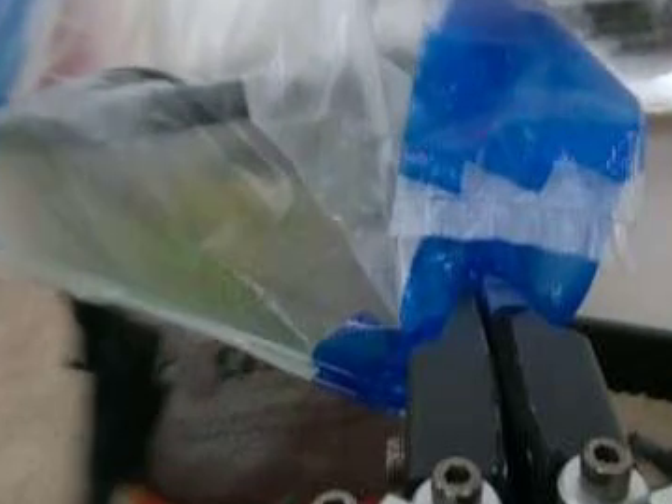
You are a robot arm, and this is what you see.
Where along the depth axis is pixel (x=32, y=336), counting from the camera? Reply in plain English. Depth: 98.6 cm.
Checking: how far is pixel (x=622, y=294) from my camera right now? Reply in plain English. 49.5 cm or so.
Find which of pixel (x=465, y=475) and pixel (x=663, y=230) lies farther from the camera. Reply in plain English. pixel (x=663, y=230)
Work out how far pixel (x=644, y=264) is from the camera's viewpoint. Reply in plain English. It's about 47.6 cm away.
